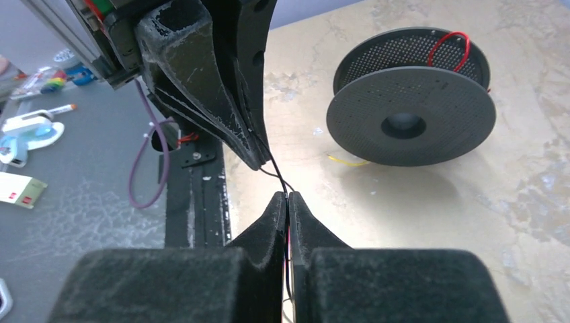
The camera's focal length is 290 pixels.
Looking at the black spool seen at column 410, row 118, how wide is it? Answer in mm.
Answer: 164 millimeters
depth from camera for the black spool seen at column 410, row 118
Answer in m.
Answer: 0.374 meters
